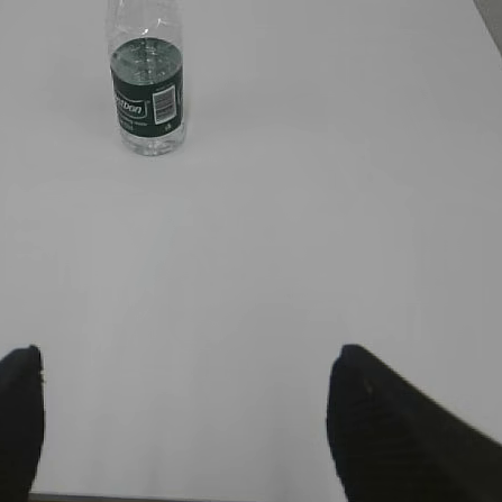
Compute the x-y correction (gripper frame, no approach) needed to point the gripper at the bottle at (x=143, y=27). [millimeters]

left by 21 mm and up by 53 mm

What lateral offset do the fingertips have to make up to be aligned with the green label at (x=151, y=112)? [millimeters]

left by 18 mm

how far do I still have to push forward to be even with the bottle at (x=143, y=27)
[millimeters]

334 mm

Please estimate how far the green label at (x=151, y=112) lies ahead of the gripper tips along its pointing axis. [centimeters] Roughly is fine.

36 cm

